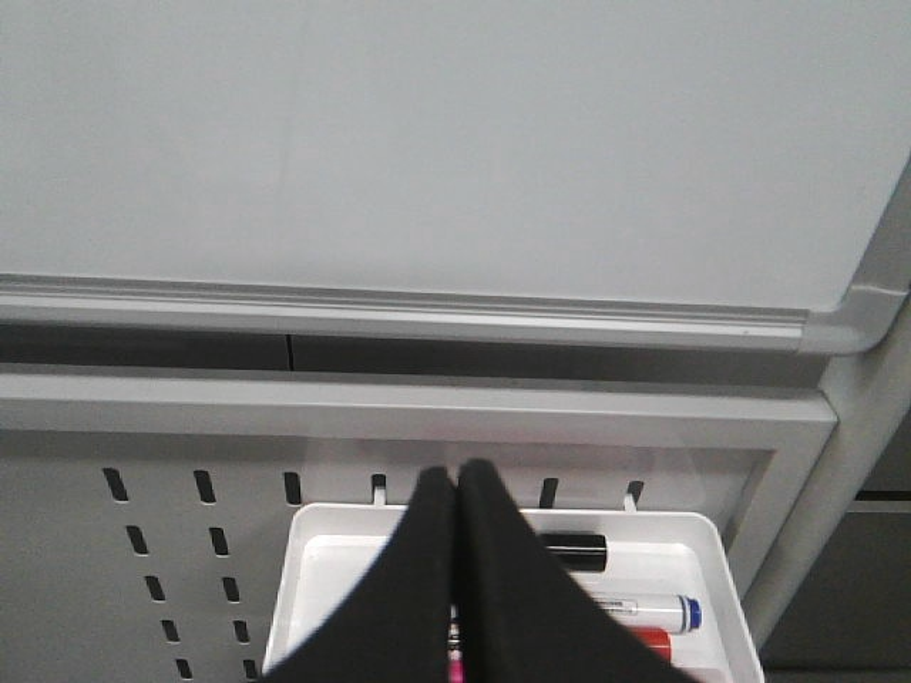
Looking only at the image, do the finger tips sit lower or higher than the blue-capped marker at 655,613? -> Higher.
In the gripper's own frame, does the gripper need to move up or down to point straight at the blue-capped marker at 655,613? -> Down.
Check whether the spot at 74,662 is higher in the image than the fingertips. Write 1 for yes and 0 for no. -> 0.
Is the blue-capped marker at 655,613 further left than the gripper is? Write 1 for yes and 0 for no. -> 0
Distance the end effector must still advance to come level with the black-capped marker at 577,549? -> 16.2 cm.
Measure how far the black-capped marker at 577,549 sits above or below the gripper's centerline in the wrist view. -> Down by 13.6 cm.
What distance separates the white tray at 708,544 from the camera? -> 31.8 cm.
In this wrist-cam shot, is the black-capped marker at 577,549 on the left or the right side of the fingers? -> Right.
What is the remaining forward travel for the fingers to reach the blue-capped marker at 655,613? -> 13.5 cm.
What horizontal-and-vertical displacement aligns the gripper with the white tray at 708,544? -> Right by 11.4 cm / down by 13.3 cm.
